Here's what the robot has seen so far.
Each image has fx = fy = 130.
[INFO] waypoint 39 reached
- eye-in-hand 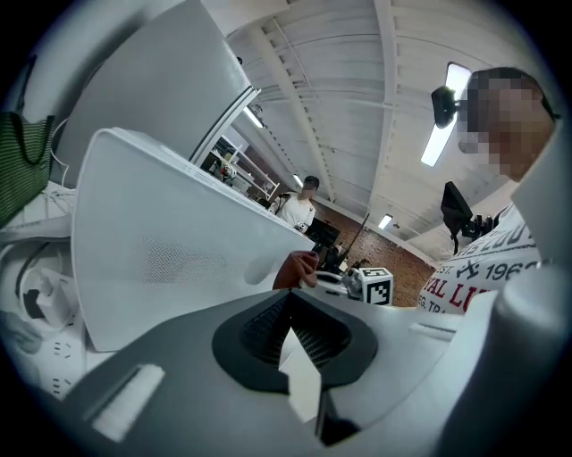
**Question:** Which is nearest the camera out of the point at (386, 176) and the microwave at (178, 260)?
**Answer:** microwave at (178, 260)

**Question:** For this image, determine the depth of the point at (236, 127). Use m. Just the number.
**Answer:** 3.12

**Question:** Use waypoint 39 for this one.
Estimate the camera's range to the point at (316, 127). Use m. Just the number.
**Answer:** 2.33

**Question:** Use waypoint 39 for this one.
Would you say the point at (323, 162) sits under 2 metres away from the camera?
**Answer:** No

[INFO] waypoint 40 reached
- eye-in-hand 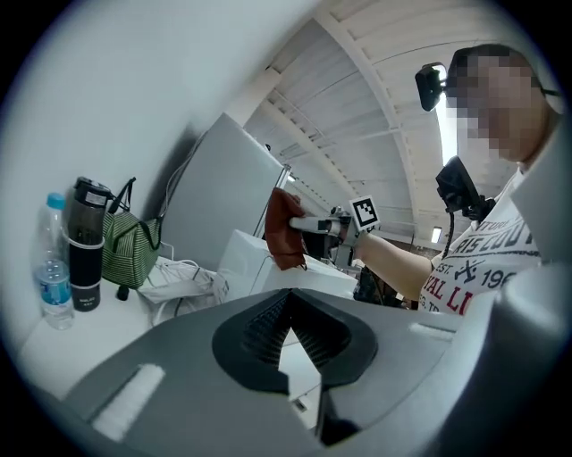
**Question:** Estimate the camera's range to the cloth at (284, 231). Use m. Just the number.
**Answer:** 0.27

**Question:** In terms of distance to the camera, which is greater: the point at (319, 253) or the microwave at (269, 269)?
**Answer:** point at (319, 253)

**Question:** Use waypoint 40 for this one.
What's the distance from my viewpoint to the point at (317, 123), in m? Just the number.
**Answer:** 1.87

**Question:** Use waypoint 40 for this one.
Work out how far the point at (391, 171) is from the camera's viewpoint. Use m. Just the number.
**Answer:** 2.08

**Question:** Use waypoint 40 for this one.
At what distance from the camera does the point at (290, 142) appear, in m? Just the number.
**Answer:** 2.59

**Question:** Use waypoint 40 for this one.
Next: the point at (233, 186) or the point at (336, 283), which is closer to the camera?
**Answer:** point at (336, 283)

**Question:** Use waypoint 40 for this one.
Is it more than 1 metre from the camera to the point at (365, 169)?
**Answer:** Yes

